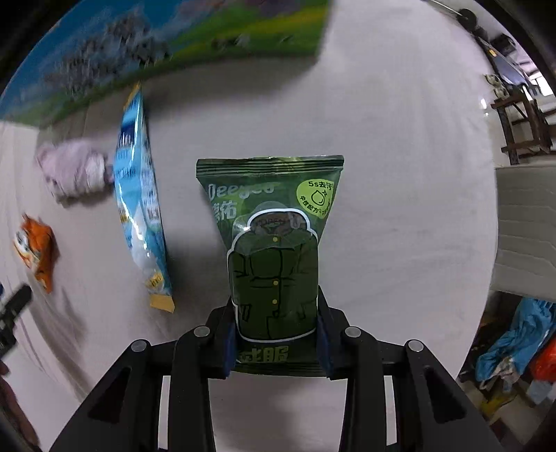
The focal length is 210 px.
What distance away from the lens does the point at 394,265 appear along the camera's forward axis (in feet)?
0.433

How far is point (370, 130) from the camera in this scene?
0.122 meters

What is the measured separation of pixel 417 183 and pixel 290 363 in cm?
13.9

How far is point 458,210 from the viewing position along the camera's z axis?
0.127 metres

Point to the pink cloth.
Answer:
[73,170]

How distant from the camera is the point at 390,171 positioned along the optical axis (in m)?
0.125

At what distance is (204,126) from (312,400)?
0.769 ft

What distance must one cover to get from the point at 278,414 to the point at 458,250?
21.7 cm

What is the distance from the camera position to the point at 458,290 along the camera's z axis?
13.7cm

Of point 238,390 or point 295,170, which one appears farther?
point 238,390

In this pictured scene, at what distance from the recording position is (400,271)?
133mm

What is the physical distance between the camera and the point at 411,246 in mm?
131

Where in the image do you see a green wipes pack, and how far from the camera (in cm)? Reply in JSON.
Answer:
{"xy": [274, 250], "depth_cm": 8.5}

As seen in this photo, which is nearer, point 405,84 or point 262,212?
point 262,212

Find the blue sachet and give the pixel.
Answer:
[138, 194]

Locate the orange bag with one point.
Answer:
(36, 251)

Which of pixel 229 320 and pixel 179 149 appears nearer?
pixel 229 320

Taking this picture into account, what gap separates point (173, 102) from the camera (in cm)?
12.4

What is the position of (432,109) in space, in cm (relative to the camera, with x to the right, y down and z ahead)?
(12.5, -10.2, 11.9)

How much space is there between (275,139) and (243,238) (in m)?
0.071

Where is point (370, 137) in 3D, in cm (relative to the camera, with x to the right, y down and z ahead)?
(6.1, -6.4, 12.2)
